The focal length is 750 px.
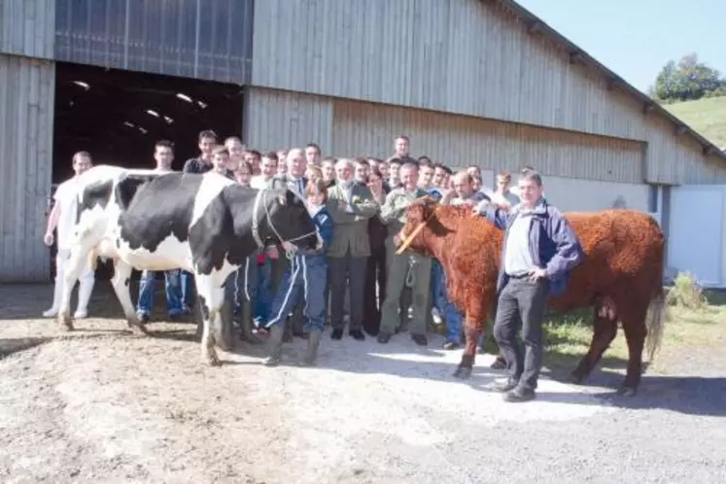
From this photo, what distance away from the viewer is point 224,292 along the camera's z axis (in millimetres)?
7312

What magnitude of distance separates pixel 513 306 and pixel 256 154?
12.0ft

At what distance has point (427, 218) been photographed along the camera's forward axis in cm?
759

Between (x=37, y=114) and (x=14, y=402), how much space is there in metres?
6.77

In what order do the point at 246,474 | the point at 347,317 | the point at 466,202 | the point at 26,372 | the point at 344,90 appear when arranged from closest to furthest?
the point at 246,474 → the point at 26,372 → the point at 466,202 → the point at 347,317 → the point at 344,90

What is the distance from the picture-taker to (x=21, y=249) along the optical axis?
11227 millimetres

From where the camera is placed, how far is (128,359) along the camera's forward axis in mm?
6883

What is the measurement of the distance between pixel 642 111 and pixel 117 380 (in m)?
14.9

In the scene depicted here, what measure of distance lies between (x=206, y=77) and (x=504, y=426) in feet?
27.8

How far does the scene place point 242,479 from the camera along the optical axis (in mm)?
4473

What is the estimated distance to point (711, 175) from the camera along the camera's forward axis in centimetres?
1916

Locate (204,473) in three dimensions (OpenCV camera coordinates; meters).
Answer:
(-0.95, 1.39, 4.52)

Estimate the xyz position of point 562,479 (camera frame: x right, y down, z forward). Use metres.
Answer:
(1.28, 1.53, 4.84)

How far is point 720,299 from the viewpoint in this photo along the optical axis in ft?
52.7

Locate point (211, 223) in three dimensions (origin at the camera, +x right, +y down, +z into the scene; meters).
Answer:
(-1.43, -0.18, 7.09)

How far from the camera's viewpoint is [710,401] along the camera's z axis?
7090mm

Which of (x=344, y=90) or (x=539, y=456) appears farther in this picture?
(x=344, y=90)

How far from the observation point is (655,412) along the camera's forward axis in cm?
653

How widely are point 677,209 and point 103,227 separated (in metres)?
15.2

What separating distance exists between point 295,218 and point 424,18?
8667mm

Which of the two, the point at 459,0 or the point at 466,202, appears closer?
the point at 466,202

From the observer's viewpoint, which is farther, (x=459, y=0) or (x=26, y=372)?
(x=459, y=0)

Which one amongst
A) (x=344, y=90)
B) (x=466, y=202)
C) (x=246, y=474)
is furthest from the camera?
(x=344, y=90)
